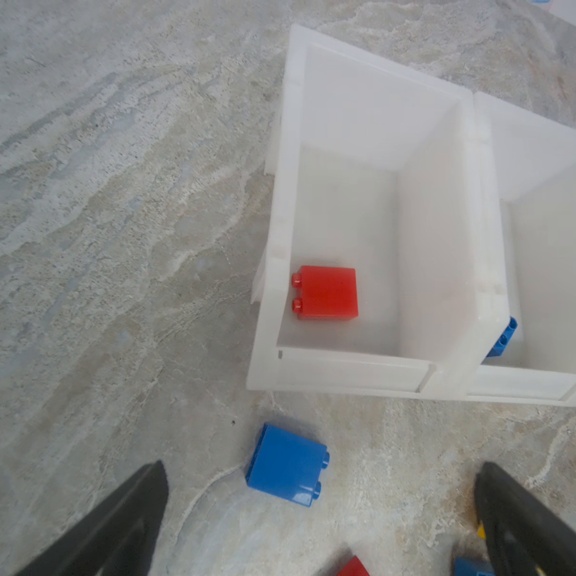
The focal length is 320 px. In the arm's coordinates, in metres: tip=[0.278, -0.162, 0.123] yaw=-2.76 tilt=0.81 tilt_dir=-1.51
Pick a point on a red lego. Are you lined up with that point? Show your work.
Red lego: at (325, 286)
Where the gripper would land if it went straight down: (269, 435)
Offset right in the picture ≈ 0.032 m
Offset up in the picture ≈ 0.083 m
Picture right, in the arm's axes = (cos(yaw), sin(yaw)) = (cos(-2.76), sin(-2.76)) = (-0.928, -0.372)
Picture up, in the arm's axes = (-sin(yaw), cos(yaw)) = (0.372, -0.928)
Move = offset right × picture right + offset up × picture up = 0.032 × (-0.928, -0.372) + 0.083 × (0.372, -0.928) = (0.001, -0.089) m
New position = tip + move = (0.278, -0.162) + (0.001, -0.089) = (0.279, -0.251) m
Distance to move = √(0.001² + (-0.089)²) = 0.089 m
Lined up (within 0.02 m)? 0.089 ≥ 0.02, so no
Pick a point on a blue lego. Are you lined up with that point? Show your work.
Blue lego: at (290, 461)
Where the gripper would land if it went straight down: (269, 435)
Offset right in the picture ≈ 0.012 m
Offset up in the picture ≈ -0.012 m
Picture right, in the arm's axes = (cos(yaw), sin(yaw)) = (cos(-2.76), sin(-2.76)) = (-0.928, -0.372)
Picture up, in the arm's axes = (-sin(yaw), cos(yaw)) = (0.372, -0.928)
Move = offset right × picture right + offset up × picture up = 0.012 × (-0.928, -0.372) + (-0.012) × (0.372, -0.928) = (-0.016, 0.007) m
New position = tip + move = (0.278, -0.162) + (-0.016, 0.007) = (0.262, -0.155) m
Distance to move = √((-0.016)² + 0.007²) = 0.017 m
Lined up (within 0.02 m)? 0.017 < 0.02, so yes
